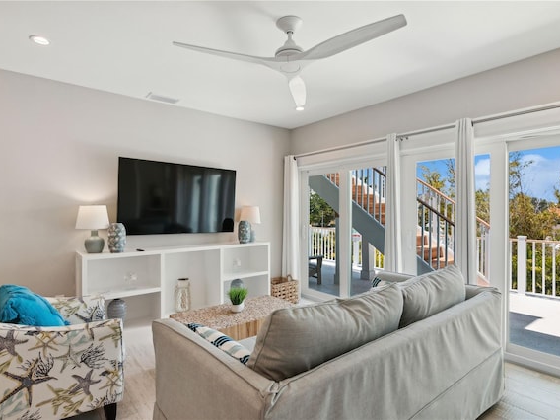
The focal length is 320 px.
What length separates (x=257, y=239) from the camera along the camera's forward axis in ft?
15.5

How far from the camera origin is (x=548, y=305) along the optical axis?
281 cm

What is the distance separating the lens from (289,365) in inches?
44.0

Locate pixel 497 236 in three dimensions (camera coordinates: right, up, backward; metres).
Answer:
(1.93, -0.23, -2.93)

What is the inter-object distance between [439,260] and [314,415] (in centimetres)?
290

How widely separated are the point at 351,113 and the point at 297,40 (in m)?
1.91

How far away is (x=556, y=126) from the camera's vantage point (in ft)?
8.36

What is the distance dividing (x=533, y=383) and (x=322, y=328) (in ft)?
7.43

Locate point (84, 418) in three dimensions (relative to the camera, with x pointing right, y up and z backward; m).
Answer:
(-1.20, -1.27, -1.95)

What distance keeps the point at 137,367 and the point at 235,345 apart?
1720mm

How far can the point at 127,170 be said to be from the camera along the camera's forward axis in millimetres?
3436

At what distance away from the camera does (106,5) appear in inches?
77.8

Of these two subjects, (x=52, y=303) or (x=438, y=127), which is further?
(x=438, y=127)

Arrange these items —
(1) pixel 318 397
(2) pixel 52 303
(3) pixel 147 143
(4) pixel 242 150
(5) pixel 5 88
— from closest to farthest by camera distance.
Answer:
(1) pixel 318 397 < (2) pixel 52 303 < (5) pixel 5 88 < (3) pixel 147 143 < (4) pixel 242 150

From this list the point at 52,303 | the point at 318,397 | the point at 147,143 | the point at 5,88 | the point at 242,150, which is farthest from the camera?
the point at 242,150

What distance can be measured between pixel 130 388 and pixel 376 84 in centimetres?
337

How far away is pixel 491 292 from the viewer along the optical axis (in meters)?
2.10

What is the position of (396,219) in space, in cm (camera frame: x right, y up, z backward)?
(126, -10, -352)

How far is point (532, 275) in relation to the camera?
286cm

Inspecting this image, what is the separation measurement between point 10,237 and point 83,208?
0.67 metres

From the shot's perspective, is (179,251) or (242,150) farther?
(242,150)

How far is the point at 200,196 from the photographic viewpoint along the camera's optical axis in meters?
4.00

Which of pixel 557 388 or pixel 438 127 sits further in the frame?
pixel 438 127
